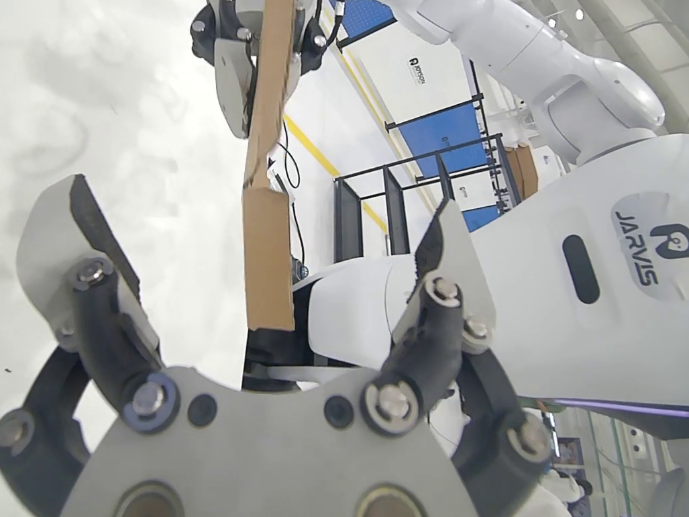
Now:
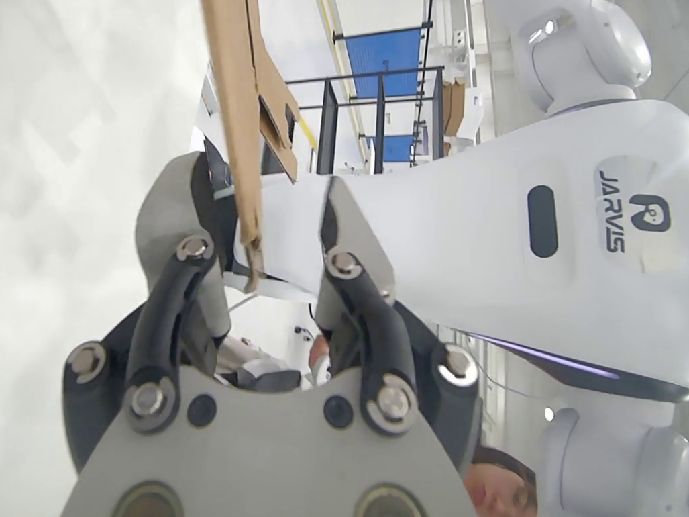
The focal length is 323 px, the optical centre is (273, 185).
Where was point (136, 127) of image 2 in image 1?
[214, 235]
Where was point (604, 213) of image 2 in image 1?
[629, 250]
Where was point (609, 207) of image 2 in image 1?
[632, 244]
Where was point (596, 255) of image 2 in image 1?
[632, 291]
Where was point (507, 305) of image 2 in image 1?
[571, 359]
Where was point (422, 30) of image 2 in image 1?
[475, 102]
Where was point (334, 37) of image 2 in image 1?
[386, 126]
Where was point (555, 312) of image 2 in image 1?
[616, 357]
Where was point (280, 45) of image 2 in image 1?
[335, 144]
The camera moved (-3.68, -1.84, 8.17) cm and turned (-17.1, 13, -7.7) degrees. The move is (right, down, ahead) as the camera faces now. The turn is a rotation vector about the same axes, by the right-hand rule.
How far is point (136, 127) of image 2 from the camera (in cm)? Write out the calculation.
Same point in image 1: (214, 235)
Lens distortion: small
With the camera's turn undone = (214, 235) rotated by (17.1, -13, 7.7) degrees = (133, 124)
Disparity in x = 133 - 136 = -3 px, too small to triangulate
Depth ≈ 34.7 cm
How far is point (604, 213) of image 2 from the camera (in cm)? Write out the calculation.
Same point in image 1: (629, 250)
Lens distortion: too large to triangulate
Depth ≈ 25.6 cm
